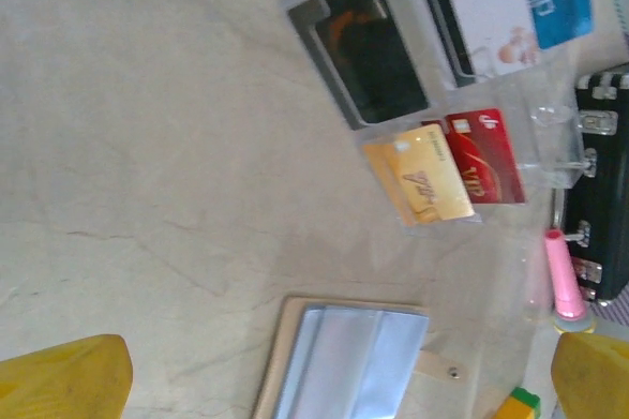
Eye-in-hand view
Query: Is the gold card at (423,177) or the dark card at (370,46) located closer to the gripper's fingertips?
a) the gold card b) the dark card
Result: b
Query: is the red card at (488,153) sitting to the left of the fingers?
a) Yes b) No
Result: b
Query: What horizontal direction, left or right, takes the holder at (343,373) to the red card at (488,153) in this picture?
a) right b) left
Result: a
